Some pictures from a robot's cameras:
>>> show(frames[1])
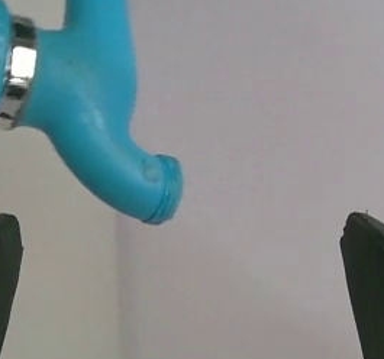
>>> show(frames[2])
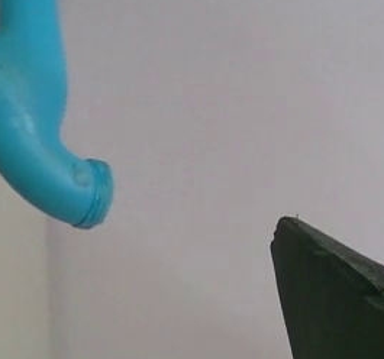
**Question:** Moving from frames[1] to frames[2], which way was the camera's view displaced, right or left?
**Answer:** right

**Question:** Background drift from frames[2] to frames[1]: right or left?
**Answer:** right

